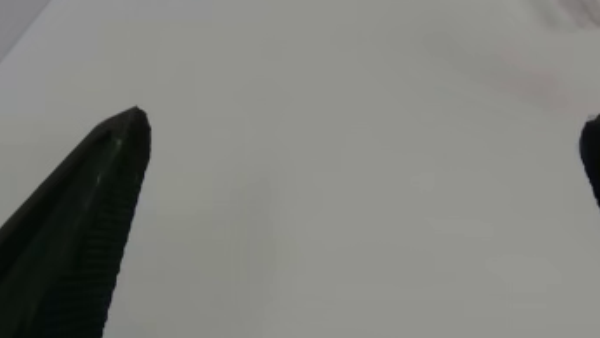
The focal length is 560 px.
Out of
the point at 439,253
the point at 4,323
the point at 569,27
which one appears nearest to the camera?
the point at 4,323

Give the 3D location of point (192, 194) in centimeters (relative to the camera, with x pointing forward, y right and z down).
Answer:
(32.6, -6.2, 1.4)

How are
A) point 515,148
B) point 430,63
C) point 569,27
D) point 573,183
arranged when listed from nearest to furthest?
point 573,183 < point 515,148 < point 430,63 < point 569,27

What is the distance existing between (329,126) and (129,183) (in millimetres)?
264

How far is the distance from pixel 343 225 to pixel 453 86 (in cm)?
14.6

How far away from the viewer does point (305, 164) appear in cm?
33.8

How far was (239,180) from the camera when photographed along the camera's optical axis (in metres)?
0.33

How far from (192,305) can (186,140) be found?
120mm

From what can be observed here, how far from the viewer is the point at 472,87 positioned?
386 millimetres

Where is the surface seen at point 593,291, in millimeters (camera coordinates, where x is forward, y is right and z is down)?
(269, 142, 59)

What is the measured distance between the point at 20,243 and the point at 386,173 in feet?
0.87

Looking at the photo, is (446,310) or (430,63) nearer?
(446,310)

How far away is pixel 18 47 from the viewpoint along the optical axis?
0.44m

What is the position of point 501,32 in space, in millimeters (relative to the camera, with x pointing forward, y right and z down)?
(435, 159, -108)

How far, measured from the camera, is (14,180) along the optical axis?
1.113 feet

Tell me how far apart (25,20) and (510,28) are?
39.3 centimetres

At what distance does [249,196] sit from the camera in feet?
1.06

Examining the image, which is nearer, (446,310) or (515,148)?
(446,310)

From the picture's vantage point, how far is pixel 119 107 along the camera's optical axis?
0.39 meters

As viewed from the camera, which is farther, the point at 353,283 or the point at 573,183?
the point at 573,183

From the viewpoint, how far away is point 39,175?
0.34 m

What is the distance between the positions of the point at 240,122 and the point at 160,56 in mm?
105

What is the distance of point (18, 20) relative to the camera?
448mm
